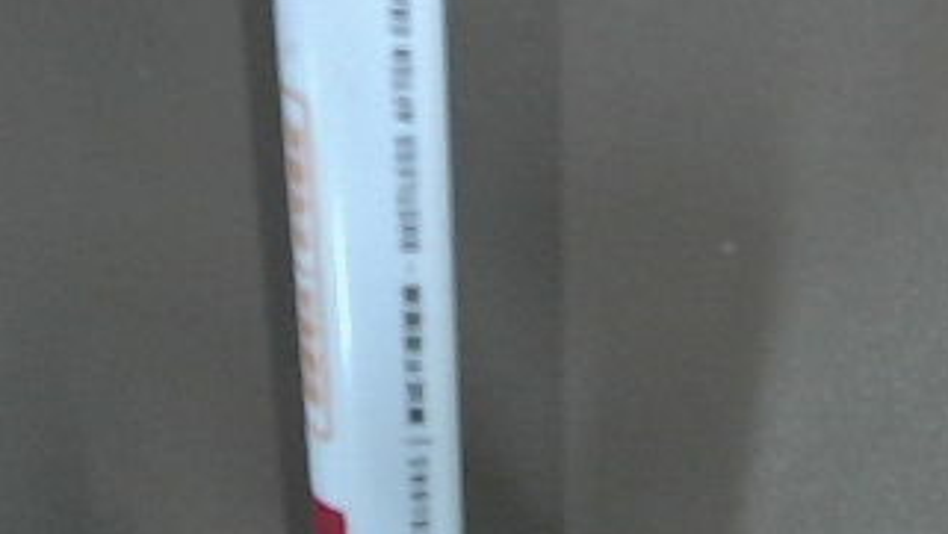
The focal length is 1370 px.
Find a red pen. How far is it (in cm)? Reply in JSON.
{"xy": [370, 305], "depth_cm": 12.6}
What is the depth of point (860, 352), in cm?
13.9
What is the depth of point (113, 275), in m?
0.14
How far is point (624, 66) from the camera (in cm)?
13.2
